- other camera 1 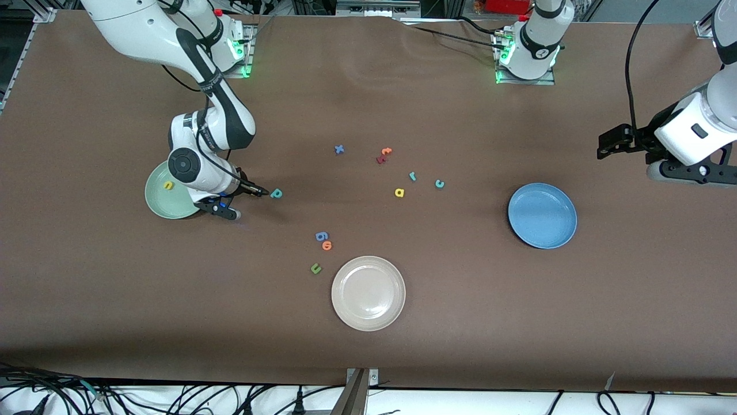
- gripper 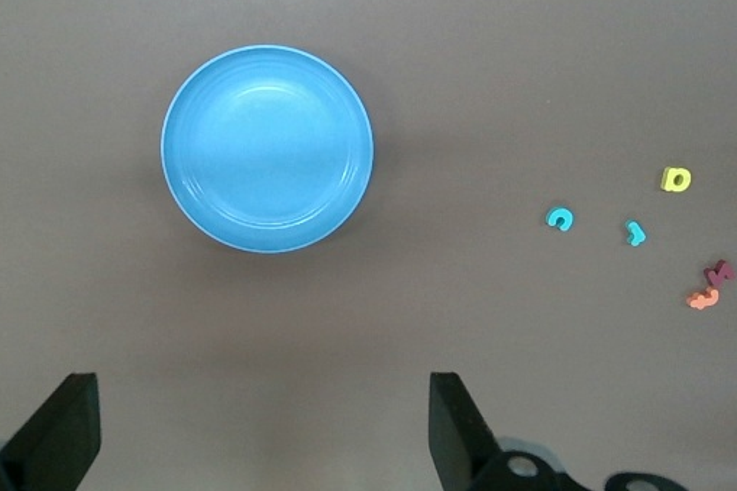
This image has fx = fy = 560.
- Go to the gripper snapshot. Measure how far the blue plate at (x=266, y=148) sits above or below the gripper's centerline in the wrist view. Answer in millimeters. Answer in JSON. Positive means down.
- {"down_mm": -52}
